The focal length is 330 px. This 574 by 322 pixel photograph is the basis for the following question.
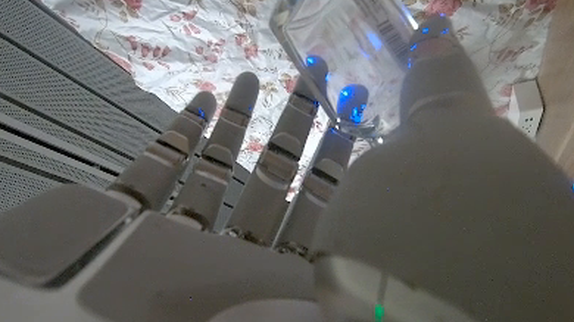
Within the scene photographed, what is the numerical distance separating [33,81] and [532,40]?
1525 millimetres

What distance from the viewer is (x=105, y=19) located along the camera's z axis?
0.61 metres

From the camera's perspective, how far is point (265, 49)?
631 millimetres

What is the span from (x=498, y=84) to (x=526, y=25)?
0.18 meters

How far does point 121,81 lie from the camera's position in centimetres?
149.1

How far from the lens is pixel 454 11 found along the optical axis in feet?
1.84

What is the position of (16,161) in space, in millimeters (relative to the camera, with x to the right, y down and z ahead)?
(-971, 0, 1129)

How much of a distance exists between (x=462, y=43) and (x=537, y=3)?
11.7 centimetres

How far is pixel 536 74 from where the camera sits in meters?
0.75

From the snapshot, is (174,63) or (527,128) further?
(527,128)

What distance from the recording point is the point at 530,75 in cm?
75.0

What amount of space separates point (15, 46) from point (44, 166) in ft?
1.38

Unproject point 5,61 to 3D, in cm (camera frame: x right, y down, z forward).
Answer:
(-101.0, -33.0, 111.9)

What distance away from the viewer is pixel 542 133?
789 millimetres

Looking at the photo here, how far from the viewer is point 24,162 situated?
1147mm

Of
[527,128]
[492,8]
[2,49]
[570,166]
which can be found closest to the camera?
[492,8]

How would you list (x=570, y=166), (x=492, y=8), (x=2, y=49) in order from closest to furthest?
(x=492, y=8) → (x=570, y=166) → (x=2, y=49)

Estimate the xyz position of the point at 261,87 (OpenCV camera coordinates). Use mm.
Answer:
(-61, -154, 745)

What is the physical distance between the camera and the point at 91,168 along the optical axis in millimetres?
1349

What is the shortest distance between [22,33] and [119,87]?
395 mm

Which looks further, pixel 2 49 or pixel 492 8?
pixel 2 49

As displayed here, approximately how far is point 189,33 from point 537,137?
0.83 m
